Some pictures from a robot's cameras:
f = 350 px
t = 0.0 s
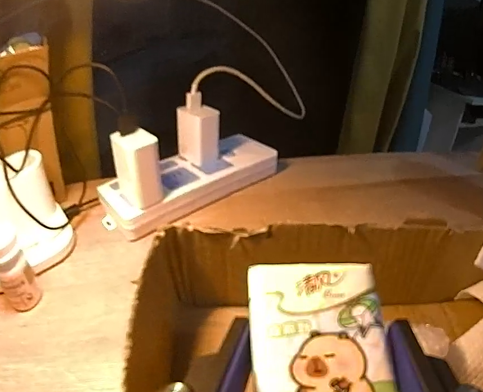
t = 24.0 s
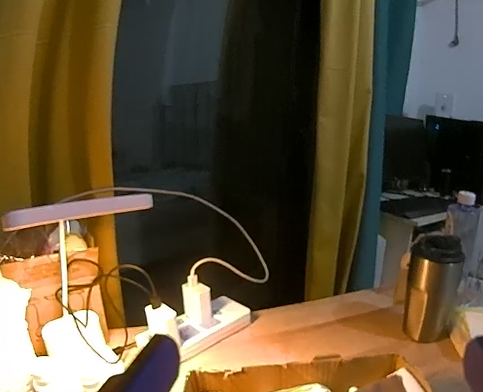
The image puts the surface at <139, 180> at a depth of 90.4 centimetres.
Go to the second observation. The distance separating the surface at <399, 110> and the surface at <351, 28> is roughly 80.6 centimetres.
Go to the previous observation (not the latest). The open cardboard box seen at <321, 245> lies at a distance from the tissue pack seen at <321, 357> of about 11.0 centimetres.
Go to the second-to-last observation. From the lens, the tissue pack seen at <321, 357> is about 9.3 centimetres away.
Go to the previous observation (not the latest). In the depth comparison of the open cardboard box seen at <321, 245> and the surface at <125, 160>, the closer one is the open cardboard box seen at <321, 245>.
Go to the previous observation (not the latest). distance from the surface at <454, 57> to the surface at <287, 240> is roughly 156.9 centimetres
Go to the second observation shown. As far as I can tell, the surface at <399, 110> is 157.9 centimetres from the camera.
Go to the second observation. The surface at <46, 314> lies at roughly 42.3 centimetres from the camera.
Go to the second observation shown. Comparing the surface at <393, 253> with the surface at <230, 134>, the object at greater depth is the surface at <393, 253>.
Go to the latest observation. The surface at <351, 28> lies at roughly 92.7 centimetres from the camera.
